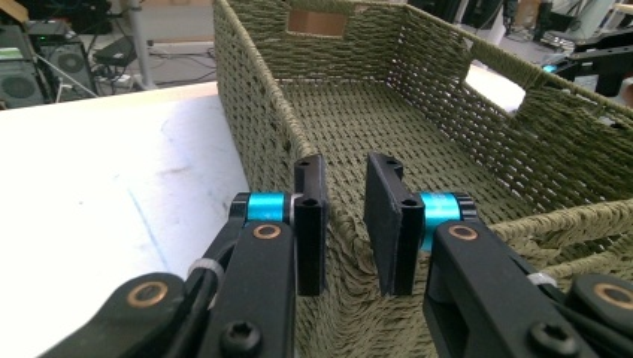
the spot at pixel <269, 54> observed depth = 41 cm
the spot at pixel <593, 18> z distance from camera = 348 cm
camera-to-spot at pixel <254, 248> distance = 7 cm
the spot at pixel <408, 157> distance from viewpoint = 34 cm
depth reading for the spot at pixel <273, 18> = 38 cm
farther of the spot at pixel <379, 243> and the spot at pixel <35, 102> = the spot at pixel <35, 102>
